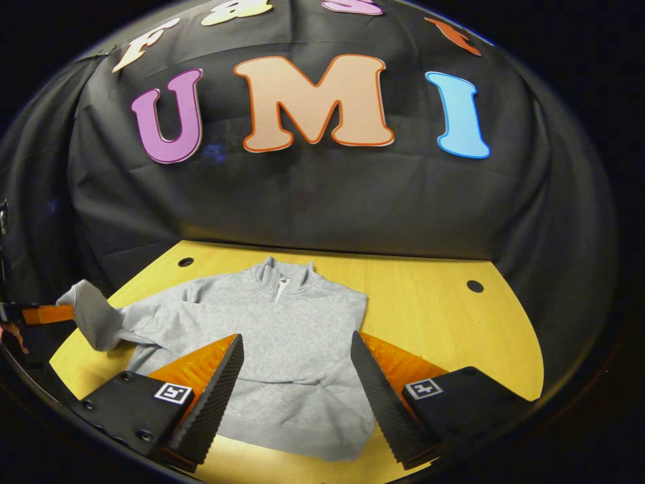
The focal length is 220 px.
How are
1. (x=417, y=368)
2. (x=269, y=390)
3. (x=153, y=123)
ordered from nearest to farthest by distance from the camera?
(x=417, y=368) < (x=269, y=390) < (x=153, y=123)

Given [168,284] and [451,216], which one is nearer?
[168,284]

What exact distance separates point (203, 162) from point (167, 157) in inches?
5.22

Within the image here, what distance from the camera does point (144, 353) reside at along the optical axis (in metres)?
0.261

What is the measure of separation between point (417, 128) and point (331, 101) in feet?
0.750

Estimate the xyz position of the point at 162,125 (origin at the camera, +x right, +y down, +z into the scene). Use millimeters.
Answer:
(-445, -396, 408)

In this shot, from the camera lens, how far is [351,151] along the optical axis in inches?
19.37

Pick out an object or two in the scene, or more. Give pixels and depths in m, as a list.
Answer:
- garment [276,349]: 0.328 m

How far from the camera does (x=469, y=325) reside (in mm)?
385

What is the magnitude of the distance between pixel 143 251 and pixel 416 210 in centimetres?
97.8

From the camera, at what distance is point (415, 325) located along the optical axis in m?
0.404

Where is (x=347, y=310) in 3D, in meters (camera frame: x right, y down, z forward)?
(0.054, 0.159, 0.420)

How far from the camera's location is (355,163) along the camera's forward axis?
507 millimetres

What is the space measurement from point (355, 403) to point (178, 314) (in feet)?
1.395

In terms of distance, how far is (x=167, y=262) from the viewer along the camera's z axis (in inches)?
22.89

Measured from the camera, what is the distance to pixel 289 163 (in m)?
0.513

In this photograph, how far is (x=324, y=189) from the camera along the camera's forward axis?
0.547m
